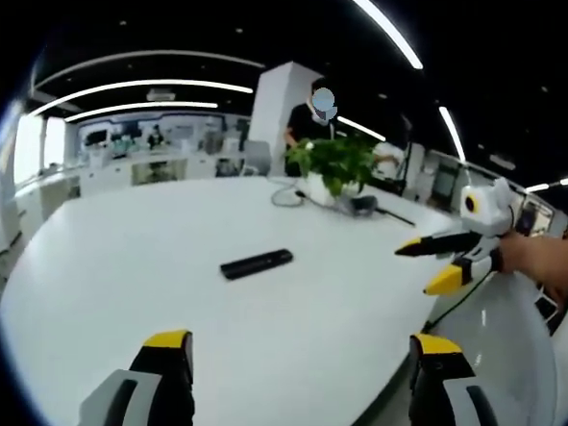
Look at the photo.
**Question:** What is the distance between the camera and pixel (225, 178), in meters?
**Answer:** roughly 1.175 m

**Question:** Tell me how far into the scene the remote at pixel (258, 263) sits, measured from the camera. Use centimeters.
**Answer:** roughly 37.3 cm

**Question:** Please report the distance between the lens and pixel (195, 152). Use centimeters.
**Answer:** roughly 245.8 cm

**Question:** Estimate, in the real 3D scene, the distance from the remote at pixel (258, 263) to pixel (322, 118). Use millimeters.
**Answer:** roughly 1445 mm

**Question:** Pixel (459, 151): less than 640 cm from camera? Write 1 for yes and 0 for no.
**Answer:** 1

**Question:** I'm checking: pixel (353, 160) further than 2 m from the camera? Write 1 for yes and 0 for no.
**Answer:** 0

